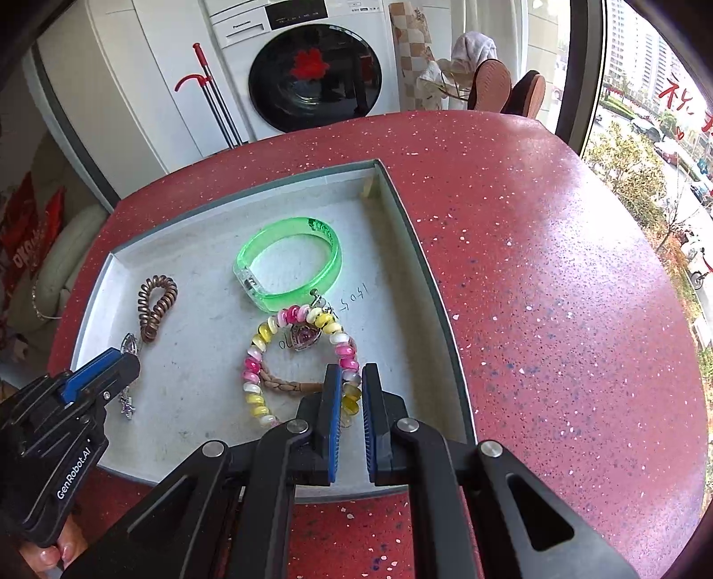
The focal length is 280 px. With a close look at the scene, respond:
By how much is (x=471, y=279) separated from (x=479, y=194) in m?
0.096

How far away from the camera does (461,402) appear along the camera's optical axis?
0.329 ft

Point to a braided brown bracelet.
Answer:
[290, 384]

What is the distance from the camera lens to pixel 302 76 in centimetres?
72.5

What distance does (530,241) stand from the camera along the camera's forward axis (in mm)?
173

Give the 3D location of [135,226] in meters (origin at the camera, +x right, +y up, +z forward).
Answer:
(-0.305, 0.111, 0.291)

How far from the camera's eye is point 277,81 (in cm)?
73.3

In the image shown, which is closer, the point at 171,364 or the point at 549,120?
the point at 171,364

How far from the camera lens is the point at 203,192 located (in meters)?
0.284

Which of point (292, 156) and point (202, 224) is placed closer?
point (202, 224)

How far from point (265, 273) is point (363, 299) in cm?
7.4

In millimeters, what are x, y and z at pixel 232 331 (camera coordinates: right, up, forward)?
(-76, -18, 168)

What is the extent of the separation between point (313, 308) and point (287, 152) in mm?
251

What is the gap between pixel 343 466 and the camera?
120mm

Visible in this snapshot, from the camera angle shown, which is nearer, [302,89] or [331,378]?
[331,378]

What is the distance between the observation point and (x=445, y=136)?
0.264 m

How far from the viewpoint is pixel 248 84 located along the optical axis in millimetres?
721

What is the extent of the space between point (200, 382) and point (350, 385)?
0.337 ft
